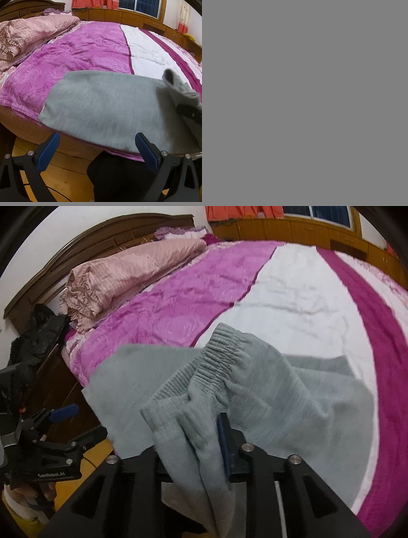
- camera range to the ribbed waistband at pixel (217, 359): 11.8 cm
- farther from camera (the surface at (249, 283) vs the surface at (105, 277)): The surface at (105, 277)
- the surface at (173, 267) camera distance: 65.2 cm
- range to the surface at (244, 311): 26.8 cm
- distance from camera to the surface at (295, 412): 11.3 cm
